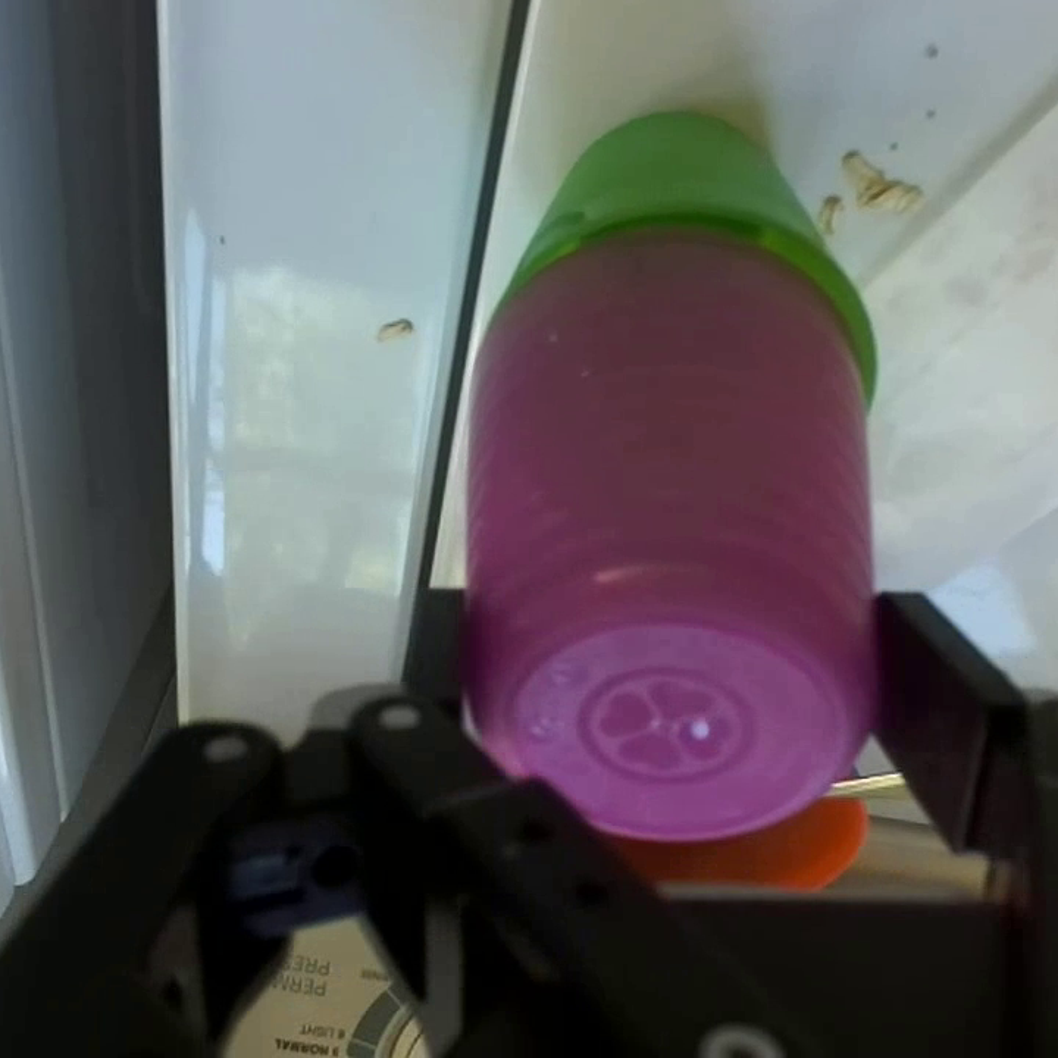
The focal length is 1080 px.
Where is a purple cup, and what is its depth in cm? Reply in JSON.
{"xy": [670, 619], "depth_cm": 13.8}
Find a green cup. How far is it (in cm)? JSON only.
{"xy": [670, 174], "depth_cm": 20.7}
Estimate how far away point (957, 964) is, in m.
0.09
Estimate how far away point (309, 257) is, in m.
0.29
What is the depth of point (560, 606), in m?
0.14
